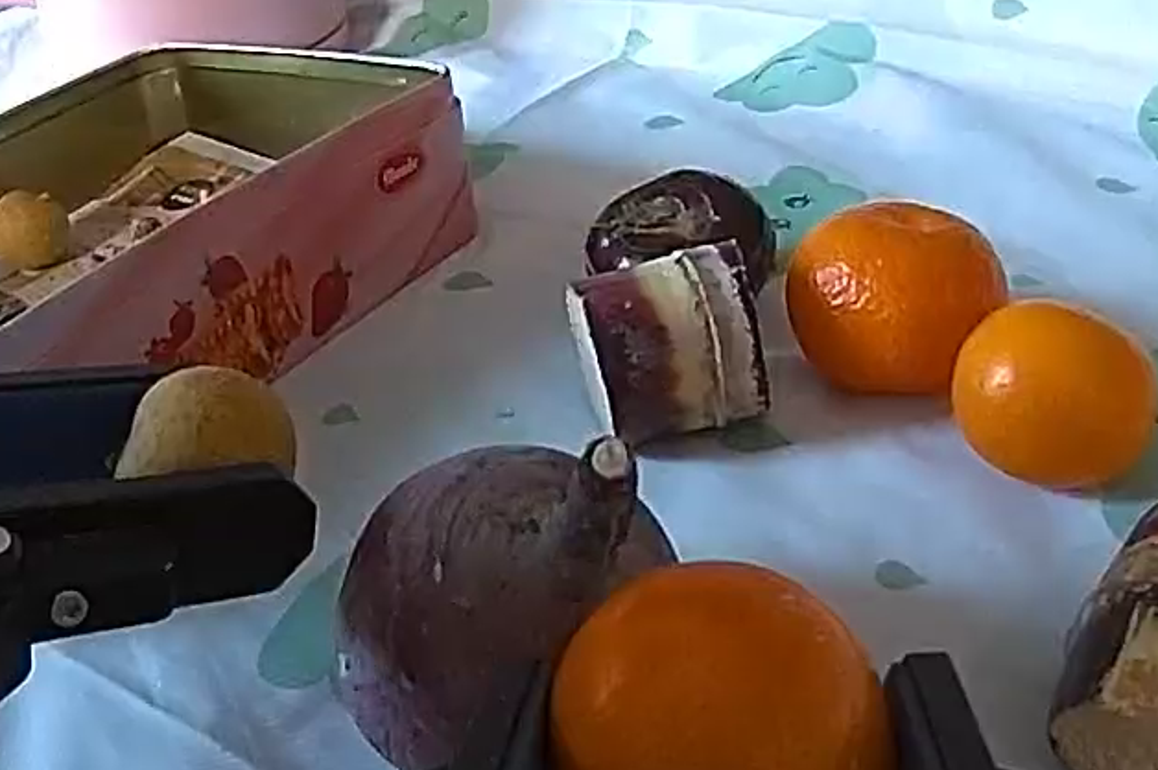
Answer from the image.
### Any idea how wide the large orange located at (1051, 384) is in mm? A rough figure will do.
40

